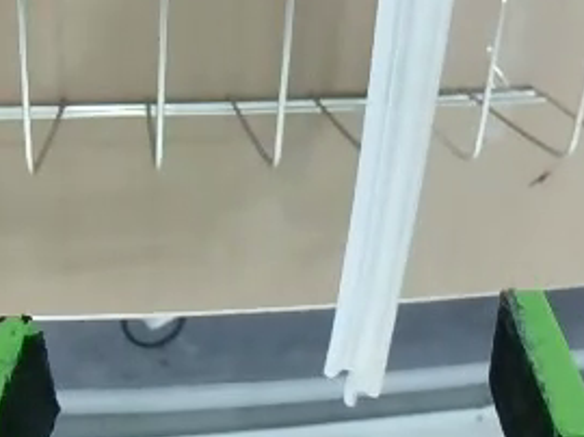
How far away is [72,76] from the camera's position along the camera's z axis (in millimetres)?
327

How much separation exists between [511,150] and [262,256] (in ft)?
0.45

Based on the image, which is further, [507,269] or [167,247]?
[507,269]

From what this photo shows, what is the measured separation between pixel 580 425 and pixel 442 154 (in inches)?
11.42

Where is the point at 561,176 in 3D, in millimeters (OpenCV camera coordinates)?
(145, -21, 408)

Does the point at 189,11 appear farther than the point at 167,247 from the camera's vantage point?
No

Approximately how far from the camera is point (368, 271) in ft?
0.68

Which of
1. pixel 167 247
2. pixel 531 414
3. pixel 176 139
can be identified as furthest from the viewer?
pixel 167 247

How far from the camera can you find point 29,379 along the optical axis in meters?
0.12

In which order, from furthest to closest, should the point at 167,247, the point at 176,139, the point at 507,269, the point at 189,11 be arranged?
the point at 507,269, the point at 167,247, the point at 176,139, the point at 189,11

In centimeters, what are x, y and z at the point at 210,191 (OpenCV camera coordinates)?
(-3.8, -1.2, 36.8)

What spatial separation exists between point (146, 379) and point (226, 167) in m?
1.26

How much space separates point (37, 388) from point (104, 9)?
0.736 feet

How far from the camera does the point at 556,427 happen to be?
0.337ft

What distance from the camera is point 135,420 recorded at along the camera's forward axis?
5.156ft

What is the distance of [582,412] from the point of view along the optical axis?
10.5 cm

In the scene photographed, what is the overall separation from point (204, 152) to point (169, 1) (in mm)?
73

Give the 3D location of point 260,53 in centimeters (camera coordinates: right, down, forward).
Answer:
(-1.4, -7.2, 34.0)

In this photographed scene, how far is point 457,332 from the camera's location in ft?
5.42

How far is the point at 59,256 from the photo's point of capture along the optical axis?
37.0 cm

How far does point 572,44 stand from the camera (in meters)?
0.37

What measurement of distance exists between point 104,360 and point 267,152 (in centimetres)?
123.5
